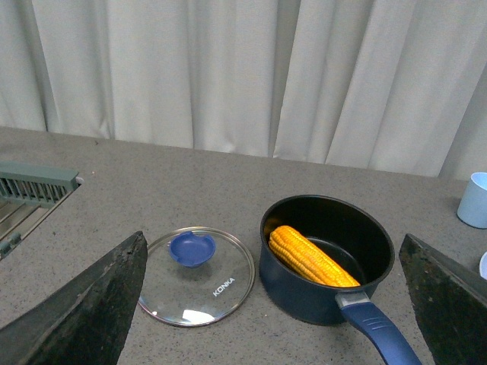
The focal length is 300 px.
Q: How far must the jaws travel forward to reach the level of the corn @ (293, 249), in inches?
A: For the fingertips to be even with the corn @ (293, 249), the arm must advance 9.2 inches.
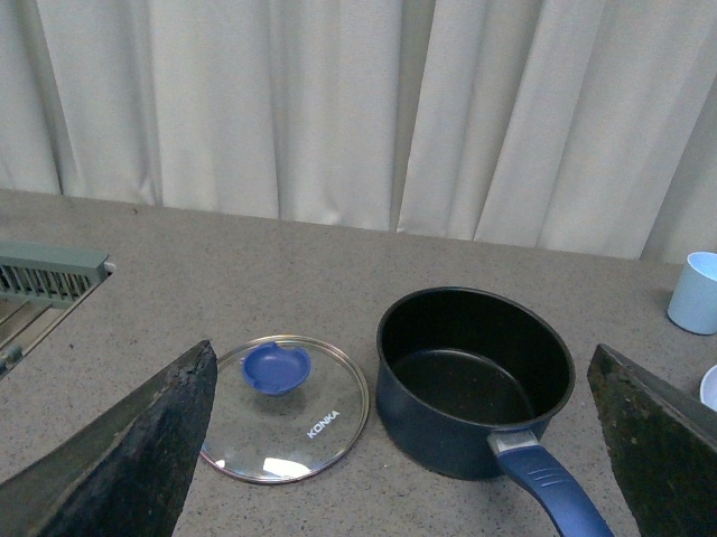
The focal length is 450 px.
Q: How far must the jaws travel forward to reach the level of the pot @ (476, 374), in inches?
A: For the fingertips to be even with the pot @ (476, 374), the arm must advance 10.8 inches.
